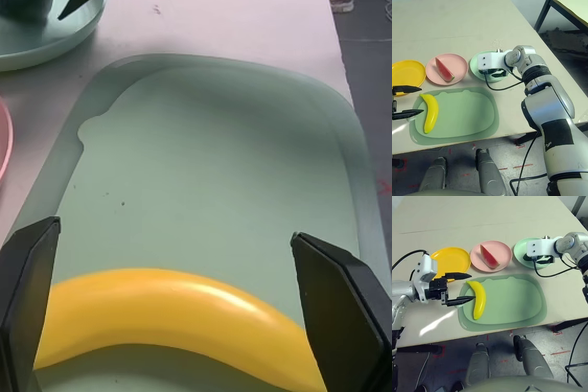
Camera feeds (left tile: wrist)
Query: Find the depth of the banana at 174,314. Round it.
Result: around 17 cm
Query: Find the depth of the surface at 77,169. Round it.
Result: around 27 cm
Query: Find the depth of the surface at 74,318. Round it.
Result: around 16 cm
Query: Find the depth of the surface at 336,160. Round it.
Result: around 30 cm
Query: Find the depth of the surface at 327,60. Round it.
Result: around 39 cm
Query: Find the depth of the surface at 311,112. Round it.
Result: around 33 cm
